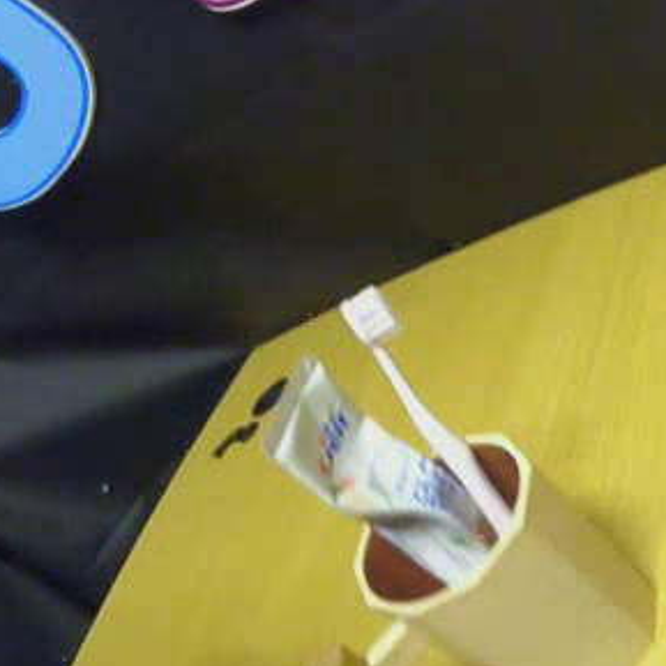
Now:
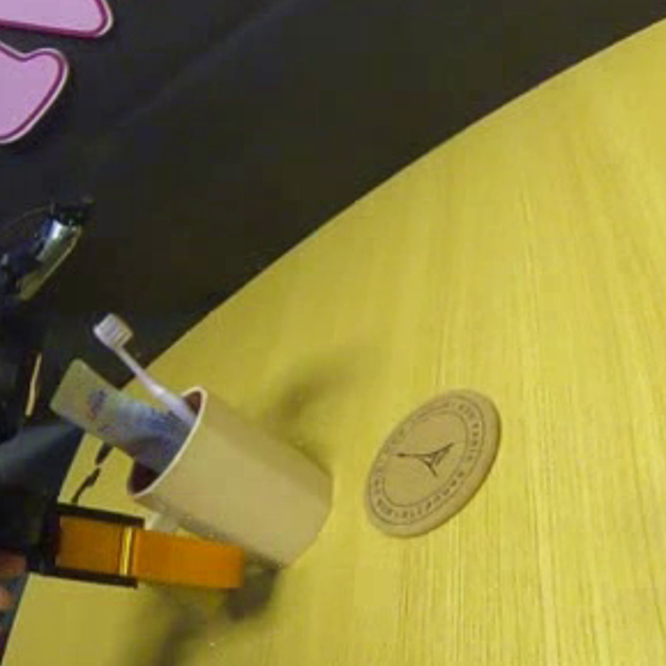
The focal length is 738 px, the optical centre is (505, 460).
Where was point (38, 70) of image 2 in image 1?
out of view
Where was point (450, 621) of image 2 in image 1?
out of view
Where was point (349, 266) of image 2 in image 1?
[655, 255]
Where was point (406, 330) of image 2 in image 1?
out of view
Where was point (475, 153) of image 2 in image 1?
out of view
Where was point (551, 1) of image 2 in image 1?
out of view
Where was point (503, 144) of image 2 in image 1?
out of view
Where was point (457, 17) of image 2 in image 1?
out of view
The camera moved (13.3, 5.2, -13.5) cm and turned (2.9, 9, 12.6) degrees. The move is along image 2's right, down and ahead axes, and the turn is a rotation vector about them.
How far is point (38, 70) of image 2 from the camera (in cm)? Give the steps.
Match in image 1: out of view, so can't triangulate
Depth ≈ 47.6 cm
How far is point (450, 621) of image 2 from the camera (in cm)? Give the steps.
Match in image 1: out of view, so can't triangulate
Depth ≈ 30.7 cm
